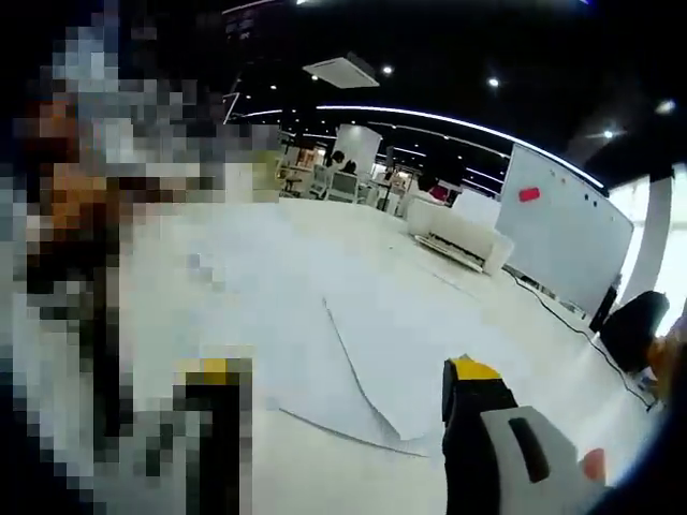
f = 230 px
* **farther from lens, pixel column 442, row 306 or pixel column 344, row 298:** pixel column 442, row 306
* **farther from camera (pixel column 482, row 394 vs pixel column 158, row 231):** pixel column 158, row 231
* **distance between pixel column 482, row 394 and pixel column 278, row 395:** 141 millimeters
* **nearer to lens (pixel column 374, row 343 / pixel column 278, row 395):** pixel column 278, row 395
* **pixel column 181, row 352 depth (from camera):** 143 millimeters
